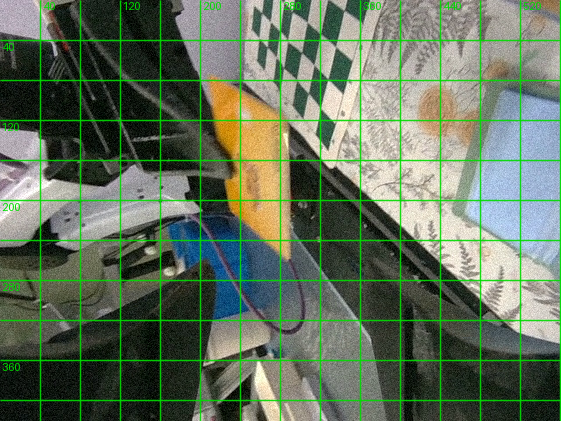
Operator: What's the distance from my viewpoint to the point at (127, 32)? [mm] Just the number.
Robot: 211
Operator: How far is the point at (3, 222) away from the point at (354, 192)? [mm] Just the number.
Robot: 390
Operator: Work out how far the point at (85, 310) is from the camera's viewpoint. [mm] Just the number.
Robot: 919
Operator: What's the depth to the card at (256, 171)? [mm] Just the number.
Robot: 180
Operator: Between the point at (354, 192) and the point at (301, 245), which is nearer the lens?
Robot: point at (354, 192)
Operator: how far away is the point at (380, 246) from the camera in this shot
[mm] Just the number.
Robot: 399
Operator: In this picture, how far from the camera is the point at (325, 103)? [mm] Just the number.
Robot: 454
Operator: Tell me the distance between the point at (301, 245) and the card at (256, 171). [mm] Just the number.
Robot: 415
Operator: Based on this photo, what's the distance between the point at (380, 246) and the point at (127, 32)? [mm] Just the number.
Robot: 300
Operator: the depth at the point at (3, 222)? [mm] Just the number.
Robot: 419
